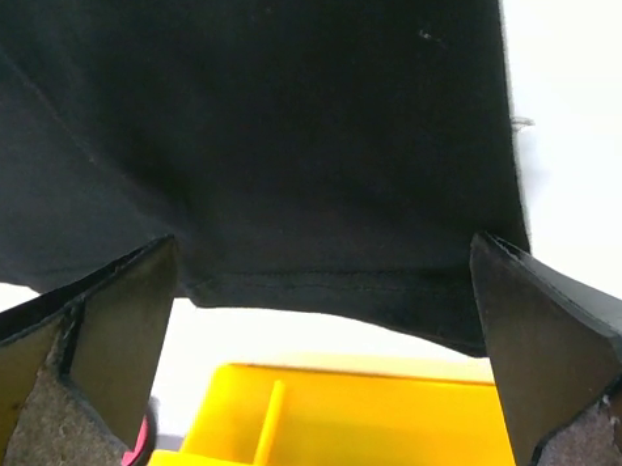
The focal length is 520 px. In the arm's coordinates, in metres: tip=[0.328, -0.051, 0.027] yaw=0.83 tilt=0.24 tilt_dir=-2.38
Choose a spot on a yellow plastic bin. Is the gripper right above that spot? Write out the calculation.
Yellow plastic bin: pixel (278, 428)
Spot straight below the gripper: (328, 223)
Error right in the picture ~ -0.018 m
Error up in the picture ~ -0.137 m
Picture right, in the arm's axes = (cos(yaw), sin(yaw)) = (cos(0.83), sin(0.83)) = (0.675, 0.738)
Picture up, in the arm's axes = (-sin(yaw), cos(yaw)) = (-0.738, 0.675)
Move = error right * picture right + error up * picture up = -0.018 * (0.675, 0.738) + (-0.137) * (-0.738, 0.675) = (0.089, -0.106) m
Target = tip + move = (0.328, -0.051) + (0.089, -0.106) = (0.417, -0.157) m
Length of the move = sqrt(0.089**2 + (-0.106)**2) = 0.138 m
Lined up (within 0.02 m)? 0.138 >= 0.02, so no
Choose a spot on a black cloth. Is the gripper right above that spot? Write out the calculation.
Black cloth: pixel (240, 59)
Spot straight below the gripper: (328, 223)
Error right in the picture ~ -0.022 m
Error up in the picture ~ 0.053 m
Picture right, in the arm's axes = (cos(yaw), sin(yaw)) = (cos(0.83), sin(0.83)) = (0.675, 0.738)
Picture up, in the arm's axes = (-sin(yaw), cos(yaw)) = (-0.738, 0.675)
Move = error right * picture right + error up * picture up = -0.022 * (0.675, 0.738) + 0.053 * (-0.738, 0.675) = (-0.054, 0.020) m
Target = tip + move = (0.328, -0.051) + (-0.054, 0.020) = (0.274, -0.031) m
Length of the move = sqrt((-0.054)**2 + 0.020**2) = 0.058 m
Lined up (within 0.02 m)? 0.058 >= 0.02, so no
